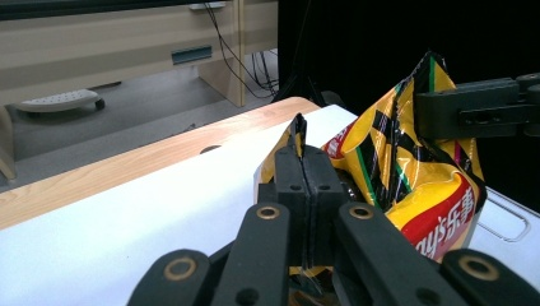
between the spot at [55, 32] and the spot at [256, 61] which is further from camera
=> the spot at [256, 61]
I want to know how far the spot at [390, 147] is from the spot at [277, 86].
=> about 1785 millimetres
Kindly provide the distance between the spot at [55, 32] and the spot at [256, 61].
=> about 1023 millimetres
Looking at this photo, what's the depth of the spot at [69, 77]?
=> about 1134 millimetres
